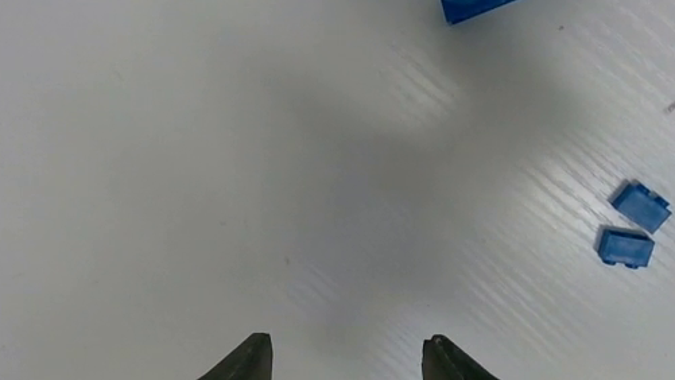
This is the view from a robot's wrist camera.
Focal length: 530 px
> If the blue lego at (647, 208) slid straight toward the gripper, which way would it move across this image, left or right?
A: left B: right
A
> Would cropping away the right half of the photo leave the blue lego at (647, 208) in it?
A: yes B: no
B
